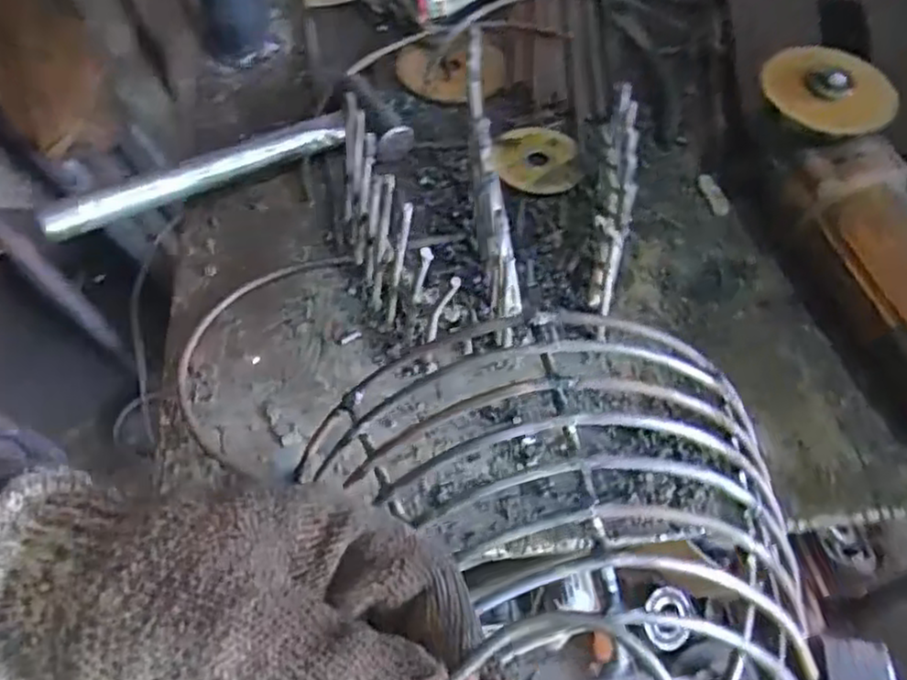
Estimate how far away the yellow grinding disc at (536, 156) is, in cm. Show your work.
Endpoints: (492, 163), (579, 163)
Real size: about 6.4 cm
Size in pixels = 579 - 492 = 87 px
Focal length: about 720 px
Depth = focal length * real size / size in pixels = 720 * 6.4 / 87 = 53.0 cm
